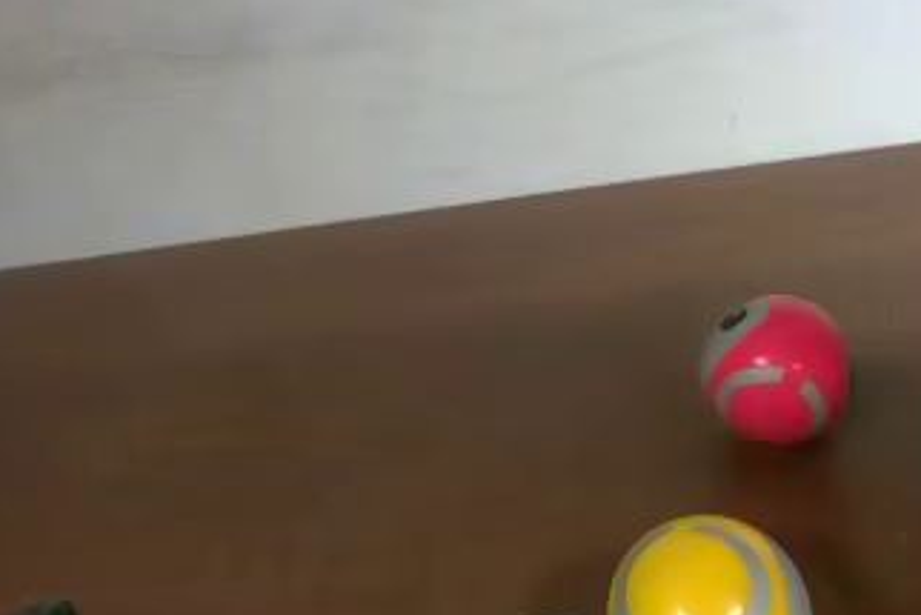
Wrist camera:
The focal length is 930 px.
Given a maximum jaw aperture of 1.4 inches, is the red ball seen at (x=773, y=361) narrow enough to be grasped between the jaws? no
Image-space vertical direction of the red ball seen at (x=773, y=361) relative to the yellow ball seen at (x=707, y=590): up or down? up
